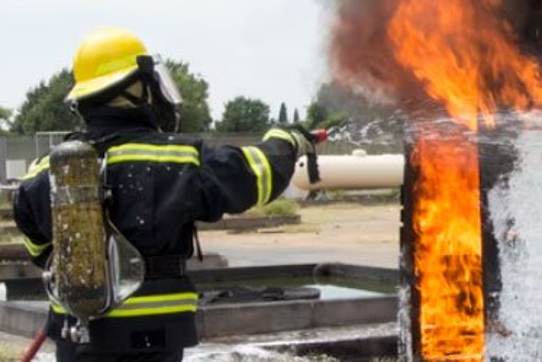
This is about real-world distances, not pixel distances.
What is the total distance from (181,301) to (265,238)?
1990 cm

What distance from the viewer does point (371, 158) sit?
6681 millimetres

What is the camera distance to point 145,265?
3824 millimetres

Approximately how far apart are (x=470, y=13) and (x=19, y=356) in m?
4.72

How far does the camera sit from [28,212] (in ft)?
13.6

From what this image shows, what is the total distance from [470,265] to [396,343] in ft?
5.63

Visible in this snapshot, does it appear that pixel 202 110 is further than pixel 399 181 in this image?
Yes

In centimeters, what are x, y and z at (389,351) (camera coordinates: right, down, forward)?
(85, 123, 867)

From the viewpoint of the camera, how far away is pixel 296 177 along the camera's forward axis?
6.04 metres

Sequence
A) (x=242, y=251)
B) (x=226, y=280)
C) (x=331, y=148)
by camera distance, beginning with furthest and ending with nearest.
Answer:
1. (x=331, y=148)
2. (x=242, y=251)
3. (x=226, y=280)

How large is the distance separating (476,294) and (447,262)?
0.85 ft

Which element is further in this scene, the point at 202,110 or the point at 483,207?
the point at 202,110

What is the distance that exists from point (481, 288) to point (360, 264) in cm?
988

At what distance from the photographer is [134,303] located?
3.82 meters

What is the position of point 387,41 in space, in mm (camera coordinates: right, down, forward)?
(708, -848, 7353)

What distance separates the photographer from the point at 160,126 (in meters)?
4.12

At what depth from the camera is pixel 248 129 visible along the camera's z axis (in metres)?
66.6

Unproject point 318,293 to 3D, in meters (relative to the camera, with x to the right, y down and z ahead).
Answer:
(0.49, 1.16, 12.50)

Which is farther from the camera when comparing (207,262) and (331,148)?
(331,148)

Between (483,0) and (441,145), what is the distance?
892mm

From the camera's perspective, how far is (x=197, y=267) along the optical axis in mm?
15610

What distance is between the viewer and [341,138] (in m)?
7.45

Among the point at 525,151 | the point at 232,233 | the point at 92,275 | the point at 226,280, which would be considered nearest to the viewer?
the point at 92,275
